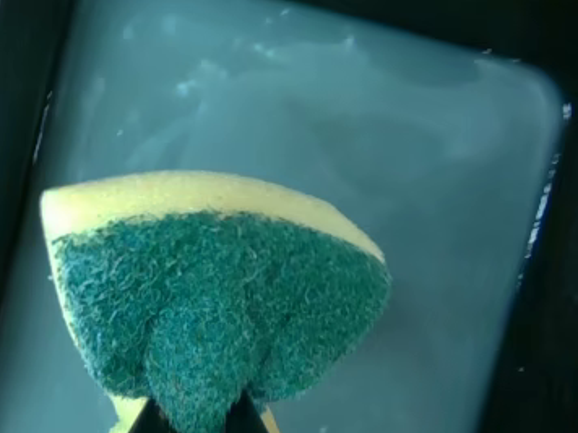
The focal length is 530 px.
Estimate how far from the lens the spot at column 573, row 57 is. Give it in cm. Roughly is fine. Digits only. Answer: 18
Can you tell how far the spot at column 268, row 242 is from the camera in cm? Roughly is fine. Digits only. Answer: 8
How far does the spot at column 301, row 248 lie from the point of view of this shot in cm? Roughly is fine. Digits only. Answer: 8
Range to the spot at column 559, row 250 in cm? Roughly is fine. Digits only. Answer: 19
